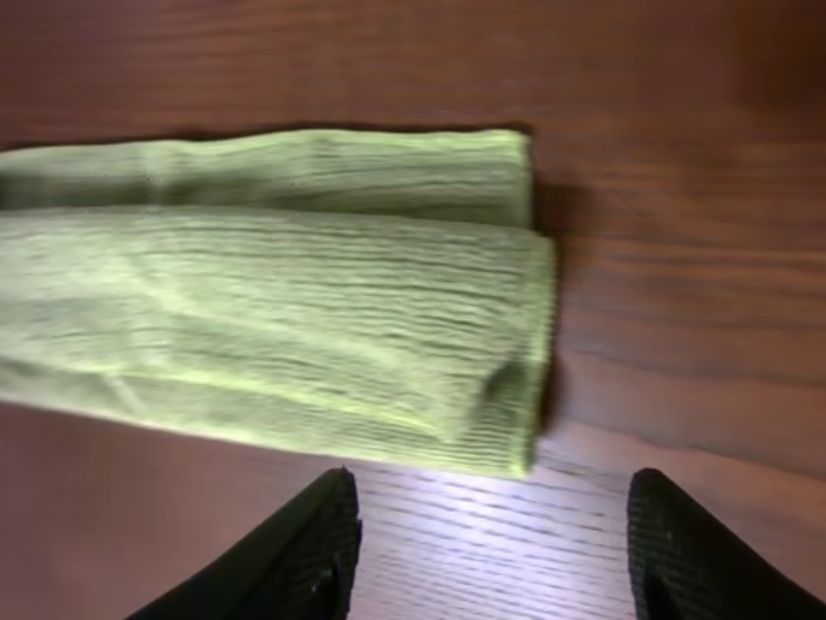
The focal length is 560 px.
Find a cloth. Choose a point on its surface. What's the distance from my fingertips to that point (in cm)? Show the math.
Where the fingertips would meet: at (485, 512), depth ≈ 9.5 cm
Cloth: at (276, 291), depth ≈ 19.2 cm
Ahead = object depth - fingertip depth = 19.2 - 9.5 = 9.7 cm
Right of the fingertips ≈ -7.2 cm
Down from the fingertips ≈ -4.0 cm
Total distance = √(ahead² + right² + down²) = √(9.7² + (-7.2)² + (-4.0)²) = 12.7 cm
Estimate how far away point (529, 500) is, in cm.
20.8
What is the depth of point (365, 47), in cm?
19.8
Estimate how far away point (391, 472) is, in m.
0.224
